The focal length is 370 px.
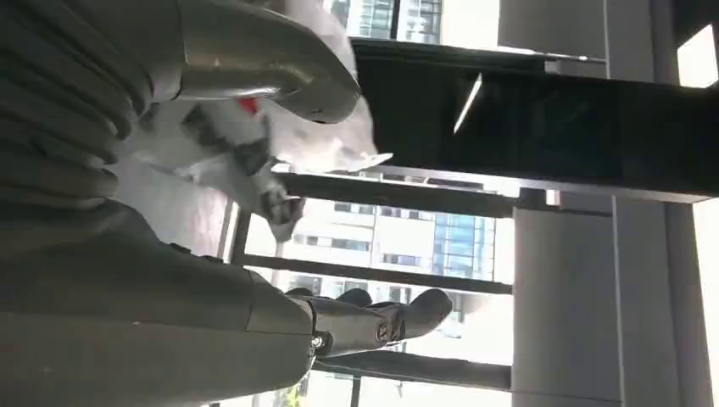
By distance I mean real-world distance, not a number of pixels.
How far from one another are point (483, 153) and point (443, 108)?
0.074 metres

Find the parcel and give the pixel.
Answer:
(254,143)

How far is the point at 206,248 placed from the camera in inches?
29.69

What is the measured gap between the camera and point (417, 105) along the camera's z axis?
0.455 m

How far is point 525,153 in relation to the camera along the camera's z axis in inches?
17.67

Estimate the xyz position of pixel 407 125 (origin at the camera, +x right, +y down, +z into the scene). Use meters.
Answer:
(0.058, -0.100, 0.452)

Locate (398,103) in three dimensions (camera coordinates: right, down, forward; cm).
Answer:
(4.7, -12.9, 45.5)

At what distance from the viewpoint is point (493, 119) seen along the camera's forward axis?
45.1 centimetres

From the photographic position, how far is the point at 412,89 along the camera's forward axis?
457 mm

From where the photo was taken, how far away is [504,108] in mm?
452

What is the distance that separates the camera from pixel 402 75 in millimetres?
460

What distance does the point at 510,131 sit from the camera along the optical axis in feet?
1.476

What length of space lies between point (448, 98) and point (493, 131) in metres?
0.068
